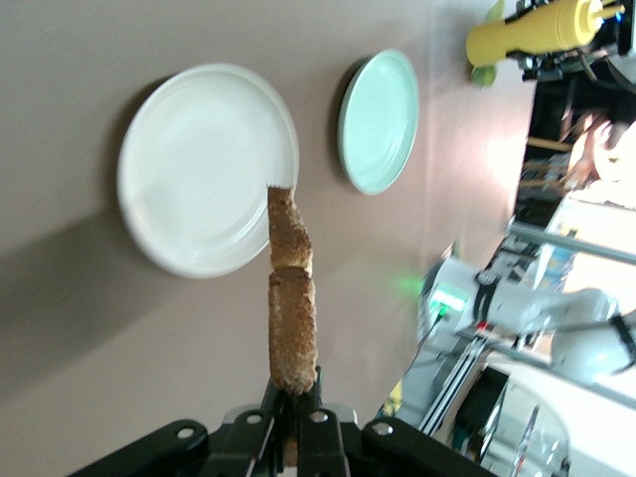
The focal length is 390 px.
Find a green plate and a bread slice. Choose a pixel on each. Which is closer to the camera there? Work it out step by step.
Green plate: pixel (379, 122), depth ≈ 60.7 cm
Bread slice: pixel (291, 308), depth ≈ 13.5 cm
Compare the depths: 13.5 < 60.7
Closer: bread slice
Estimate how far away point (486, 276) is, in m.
0.964
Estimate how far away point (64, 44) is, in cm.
27.1
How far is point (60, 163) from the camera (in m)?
0.288
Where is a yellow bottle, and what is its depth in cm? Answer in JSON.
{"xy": [532, 31], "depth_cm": 68.4}
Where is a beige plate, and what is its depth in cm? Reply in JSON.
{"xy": [160, 179], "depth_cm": 33.8}
